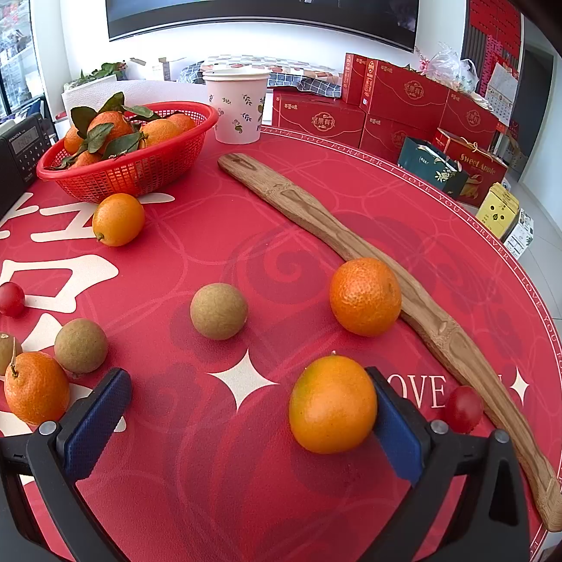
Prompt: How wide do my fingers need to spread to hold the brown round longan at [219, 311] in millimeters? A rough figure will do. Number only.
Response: 25

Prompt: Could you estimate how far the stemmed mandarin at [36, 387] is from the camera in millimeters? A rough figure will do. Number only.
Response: 81

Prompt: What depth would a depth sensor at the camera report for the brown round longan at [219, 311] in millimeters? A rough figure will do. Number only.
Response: 109

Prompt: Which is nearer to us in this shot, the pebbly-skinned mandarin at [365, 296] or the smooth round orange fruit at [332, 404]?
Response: smooth round orange fruit

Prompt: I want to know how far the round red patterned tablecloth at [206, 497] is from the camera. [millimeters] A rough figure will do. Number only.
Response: 82

